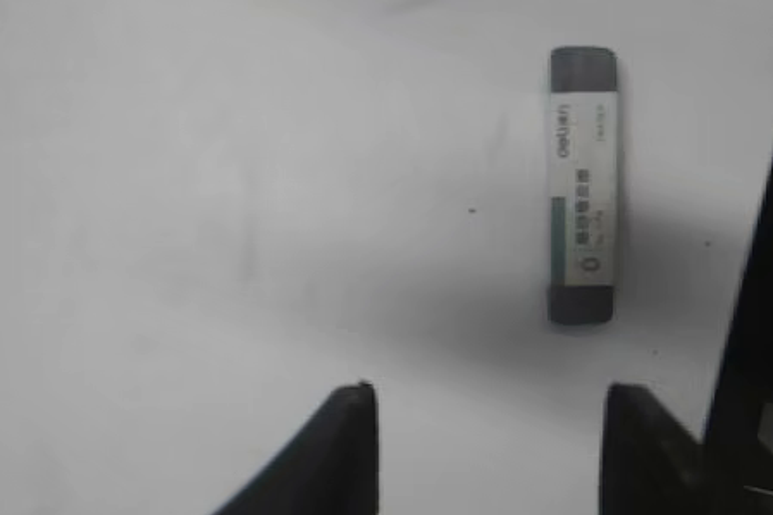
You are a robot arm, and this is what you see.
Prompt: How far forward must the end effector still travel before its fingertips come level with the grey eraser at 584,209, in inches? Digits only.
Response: 3.5

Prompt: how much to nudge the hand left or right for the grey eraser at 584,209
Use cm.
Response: right: 2.4

